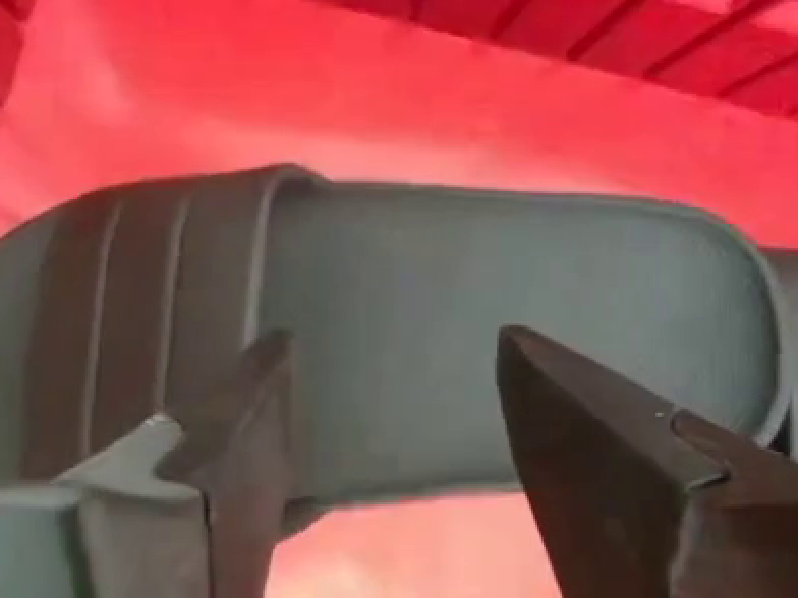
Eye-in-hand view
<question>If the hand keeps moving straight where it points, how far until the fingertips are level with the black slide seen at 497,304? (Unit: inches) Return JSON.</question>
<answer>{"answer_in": 2.3}</answer>
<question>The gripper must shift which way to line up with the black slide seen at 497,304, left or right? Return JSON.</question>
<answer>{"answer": "right"}</answer>
